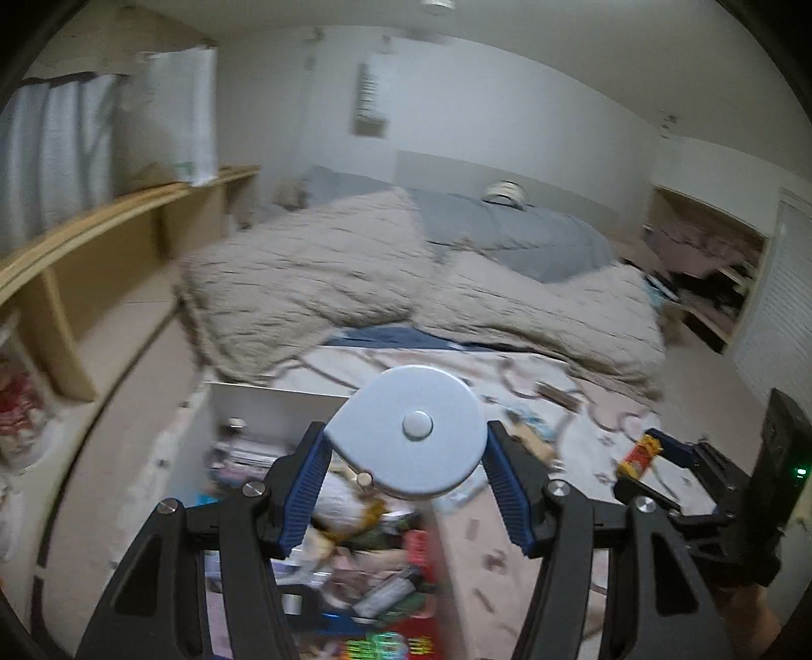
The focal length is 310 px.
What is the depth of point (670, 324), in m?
0.816
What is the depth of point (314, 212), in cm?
74.3
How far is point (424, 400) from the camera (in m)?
0.111
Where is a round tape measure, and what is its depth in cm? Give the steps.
Position in the image: (406, 432)
Edges: (367, 384), (463, 480)
Apparent size = sqrt((463 - 367)^2 + (480 - 384)^2) = 136 px
Actual size: about 4.8 cm
Distance from the camera = focal length * actual size / apparent size = 310 * 4.8 / 136 = 10.9 cm
